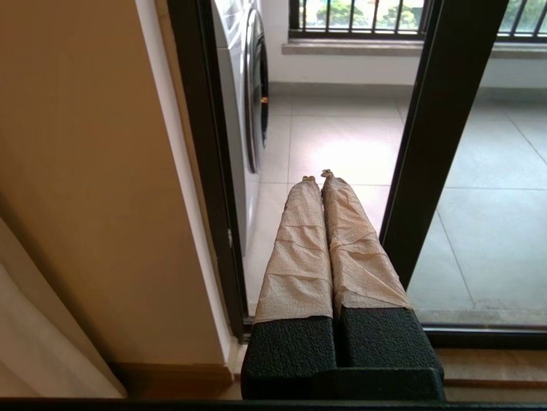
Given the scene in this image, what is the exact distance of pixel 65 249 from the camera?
0.633m

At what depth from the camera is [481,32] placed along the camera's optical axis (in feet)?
1.570

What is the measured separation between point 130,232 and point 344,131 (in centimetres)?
145.8

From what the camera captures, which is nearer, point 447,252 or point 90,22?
point 90,22

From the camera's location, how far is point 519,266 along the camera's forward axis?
1.234m

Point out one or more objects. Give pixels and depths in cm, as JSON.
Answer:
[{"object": "stile", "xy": [434, 142], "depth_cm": 59.3}]

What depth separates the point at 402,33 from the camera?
1995 mm

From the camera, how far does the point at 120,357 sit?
2.928 ft

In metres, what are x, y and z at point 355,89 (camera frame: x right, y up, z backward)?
(0.473, 0.655, -2.098)

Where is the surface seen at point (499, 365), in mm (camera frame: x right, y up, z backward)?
(611, -432, -960)

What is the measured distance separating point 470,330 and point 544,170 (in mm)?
1030

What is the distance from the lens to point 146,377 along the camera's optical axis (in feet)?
3.070

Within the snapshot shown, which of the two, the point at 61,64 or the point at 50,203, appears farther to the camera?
the point at 50,203

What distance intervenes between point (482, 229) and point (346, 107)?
99.1 centimetres

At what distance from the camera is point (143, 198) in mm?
552

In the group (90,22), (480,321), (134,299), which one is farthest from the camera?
(480,321)

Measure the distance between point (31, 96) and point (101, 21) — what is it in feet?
0.452

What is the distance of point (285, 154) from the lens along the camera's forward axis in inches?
68.33
